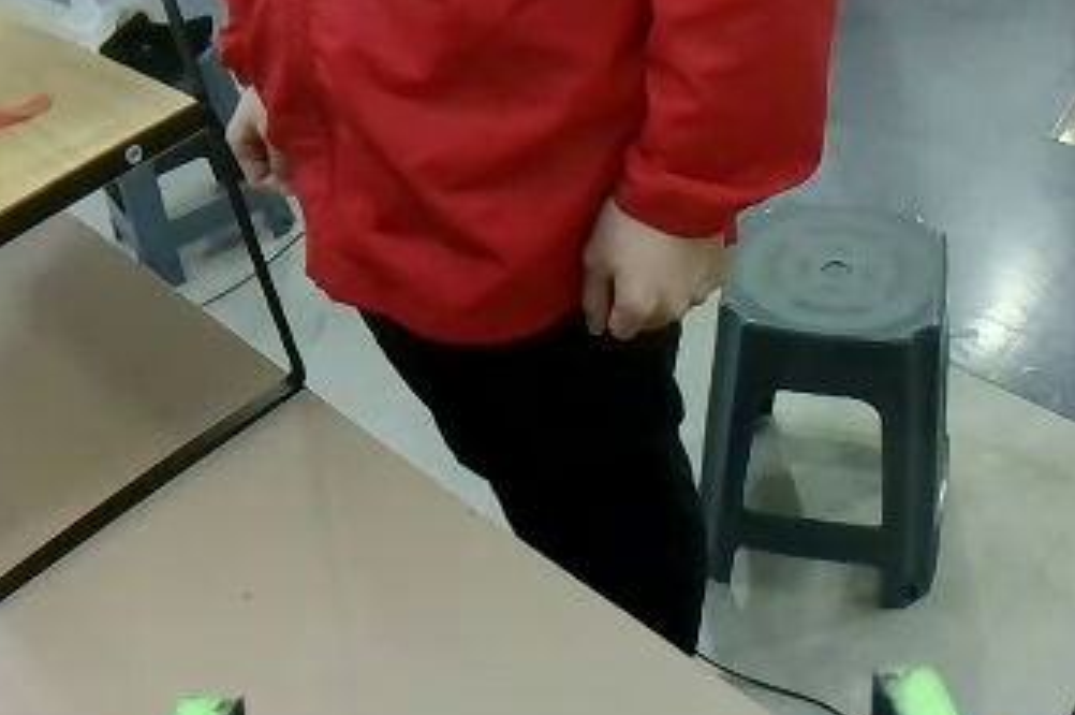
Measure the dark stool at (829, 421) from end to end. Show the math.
Actual size ≈ 44.1 cm
Endpoints: (813, 560), (854, 208)
Apparent size = √((854 − 813)² + (560 − 208)²) = 354 px
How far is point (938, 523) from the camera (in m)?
1.39
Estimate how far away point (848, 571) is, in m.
1.45
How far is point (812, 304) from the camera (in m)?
1.28
